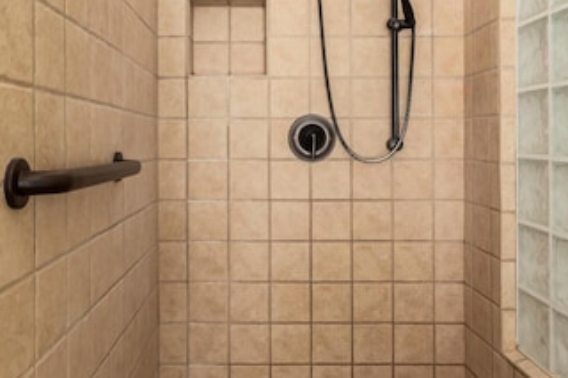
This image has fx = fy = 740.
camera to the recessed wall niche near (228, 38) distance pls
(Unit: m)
2.46 meters

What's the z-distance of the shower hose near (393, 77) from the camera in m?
2.31 meters

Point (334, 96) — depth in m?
2.39 meters

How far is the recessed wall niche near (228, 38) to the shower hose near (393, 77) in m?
0.56 meters

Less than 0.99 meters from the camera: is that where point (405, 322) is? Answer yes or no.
no

